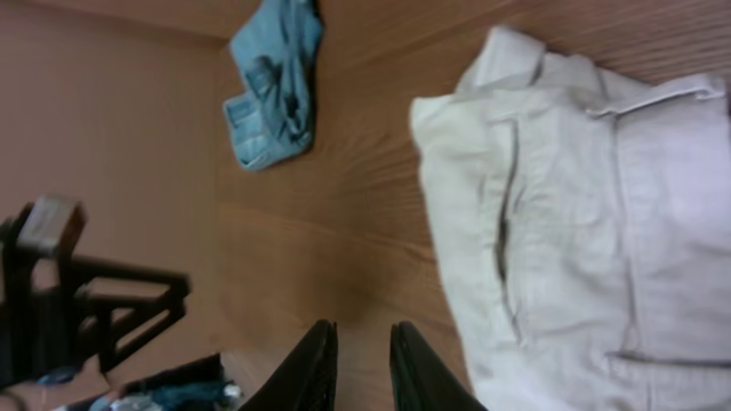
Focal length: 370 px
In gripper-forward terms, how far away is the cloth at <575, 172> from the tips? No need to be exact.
Counting only the direction the gripper points, the cloth at <575, 172> is ahead of the jaw tips by 14 cm.
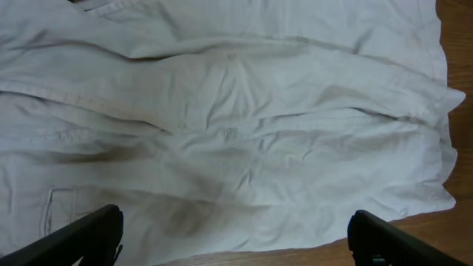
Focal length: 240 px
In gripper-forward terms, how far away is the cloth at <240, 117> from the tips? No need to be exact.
Counting only the direction the gripper points, the cloth at <240, 117> is ahead of the jaw tips by 19 cm.
